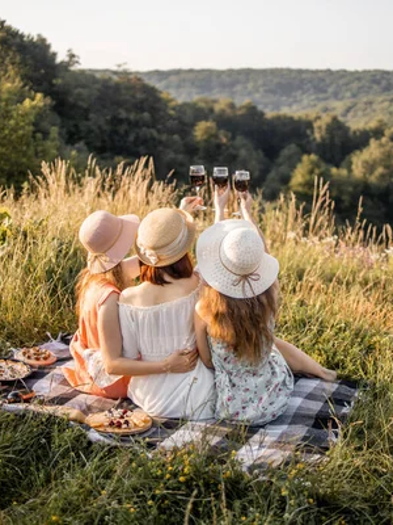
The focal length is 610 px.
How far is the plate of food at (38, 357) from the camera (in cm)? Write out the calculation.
Edge pixels: (16, 349), (55, 362)
Physical size ≈ 25.0 cm
Apparent size = √((55 - 16)² + (362 - 349)²) = 41 px
Depth = focal length × physical size / apparent size = 610 × 25.0 / 41 = 372.0 cm
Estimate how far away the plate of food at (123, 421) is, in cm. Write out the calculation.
Edge pixels: (84, 421), (153, 421)
Physical size ≈ 32.9 cm
Apparent size = 153 - 84 = 69 px
Depth = focal length × physical size / apparent size = 610 × 32.9 / 69 = 290.9 cm
